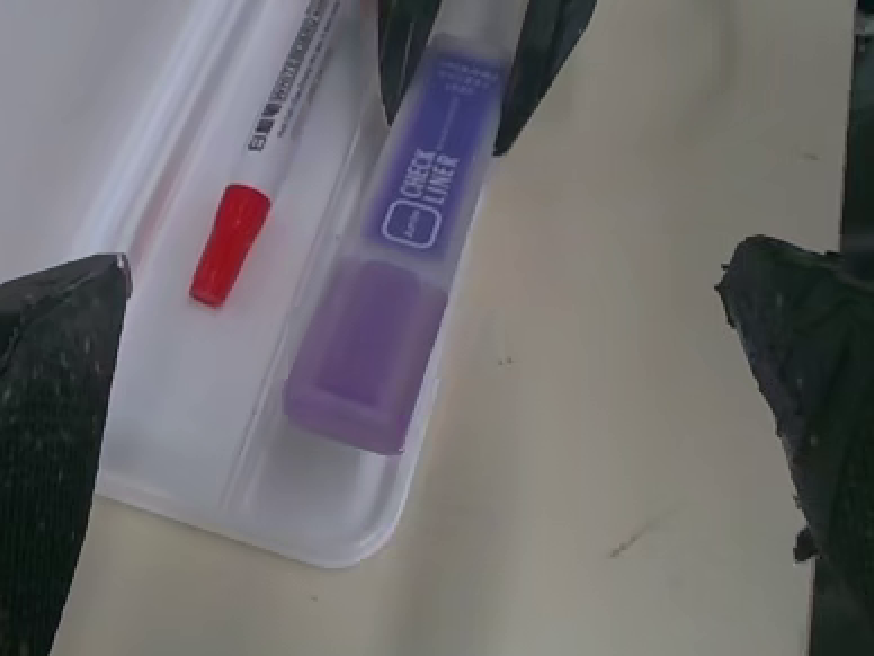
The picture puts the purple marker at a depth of 20 centimeters.
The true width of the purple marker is 3 centimeters.
